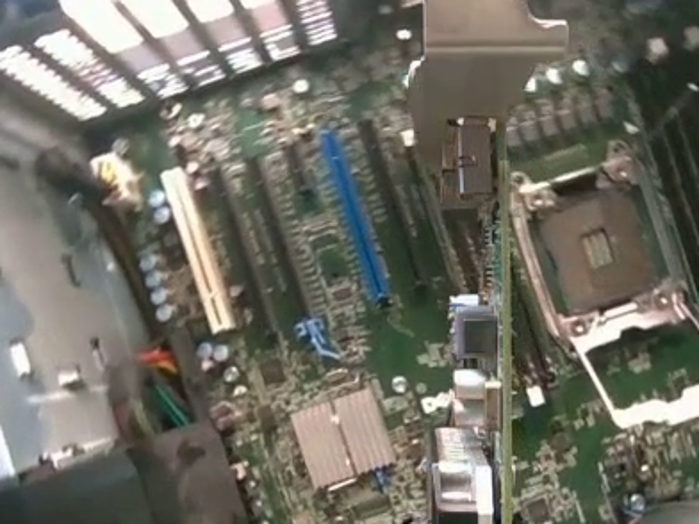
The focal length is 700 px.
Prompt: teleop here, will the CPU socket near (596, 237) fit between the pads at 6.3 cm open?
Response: No.

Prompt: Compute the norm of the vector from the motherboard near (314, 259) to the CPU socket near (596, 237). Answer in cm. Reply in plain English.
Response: They're about 14.9 cm apart.

